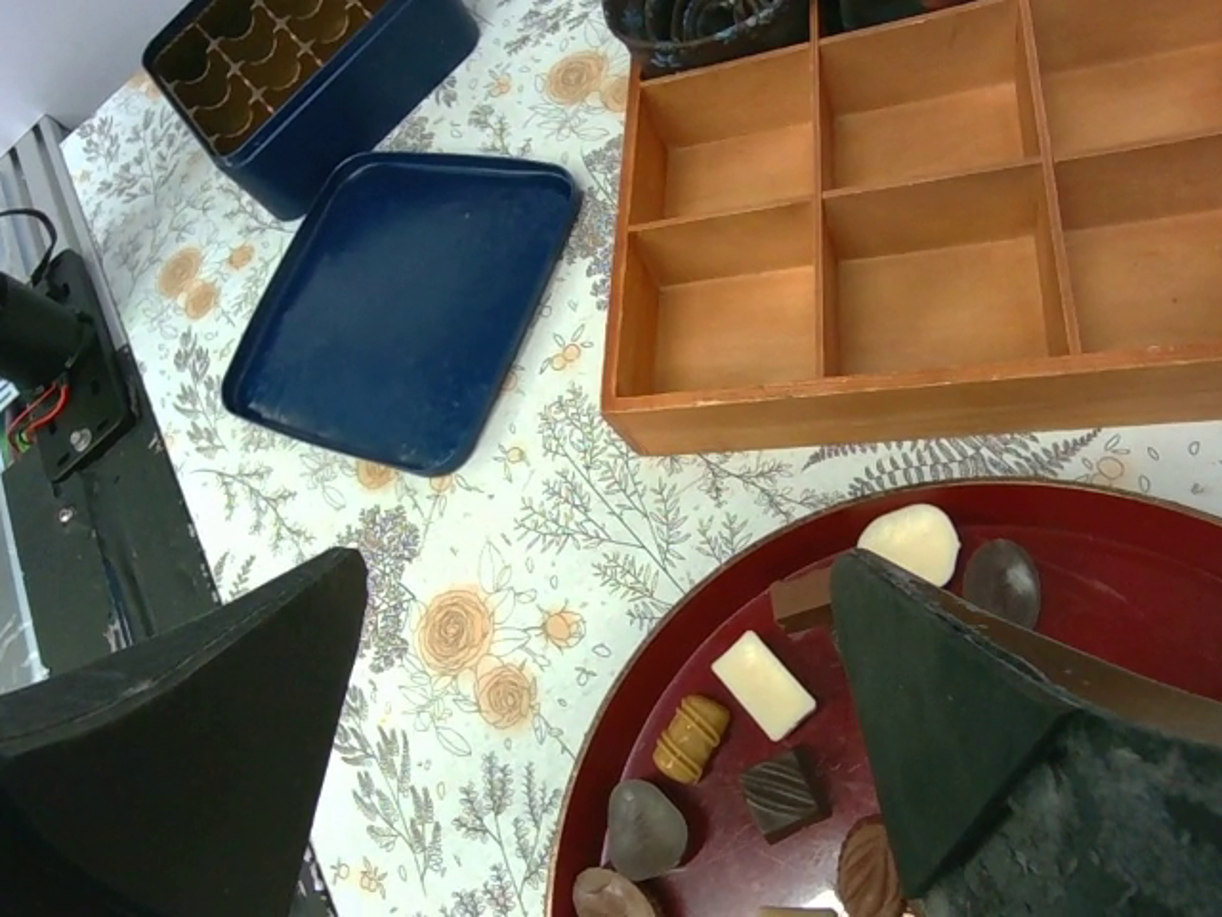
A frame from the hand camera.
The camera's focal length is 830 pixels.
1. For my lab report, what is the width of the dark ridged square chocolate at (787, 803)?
Looks like 1.0 inches.
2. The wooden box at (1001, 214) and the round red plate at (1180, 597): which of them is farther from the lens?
The wooden box is further away.
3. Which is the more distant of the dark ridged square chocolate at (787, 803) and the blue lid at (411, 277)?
The blue lid is the farther one.
